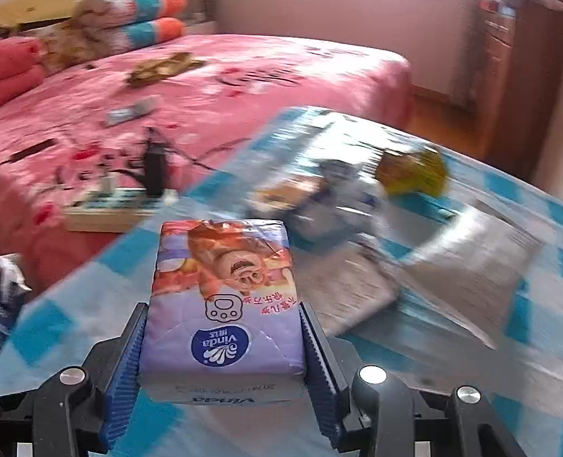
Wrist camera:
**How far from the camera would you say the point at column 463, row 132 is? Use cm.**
191.1 cm

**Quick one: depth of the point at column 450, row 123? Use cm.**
201.0 cm

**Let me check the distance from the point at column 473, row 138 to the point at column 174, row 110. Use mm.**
1829 mm

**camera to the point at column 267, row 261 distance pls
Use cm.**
12.5 cm

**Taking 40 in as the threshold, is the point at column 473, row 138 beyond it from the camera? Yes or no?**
Yes

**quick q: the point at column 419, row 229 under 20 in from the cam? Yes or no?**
Yes

